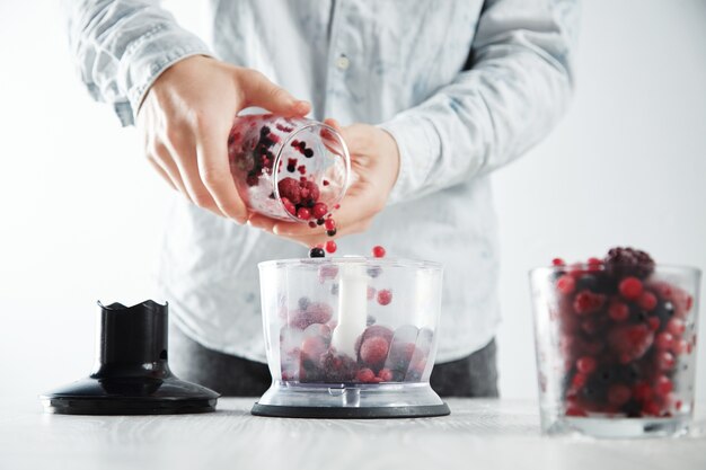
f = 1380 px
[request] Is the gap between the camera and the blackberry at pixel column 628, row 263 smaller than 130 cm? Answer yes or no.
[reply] Yes
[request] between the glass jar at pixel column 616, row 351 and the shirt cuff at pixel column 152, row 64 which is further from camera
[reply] The shirt cuff
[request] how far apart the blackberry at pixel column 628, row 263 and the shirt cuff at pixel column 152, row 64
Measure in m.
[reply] 0.472 m
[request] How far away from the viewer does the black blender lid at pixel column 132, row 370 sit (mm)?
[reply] 915 mm
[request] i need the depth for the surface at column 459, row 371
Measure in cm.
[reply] 124.7 cm
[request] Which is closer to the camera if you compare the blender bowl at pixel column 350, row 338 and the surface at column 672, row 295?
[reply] The surface at column 672, row 295
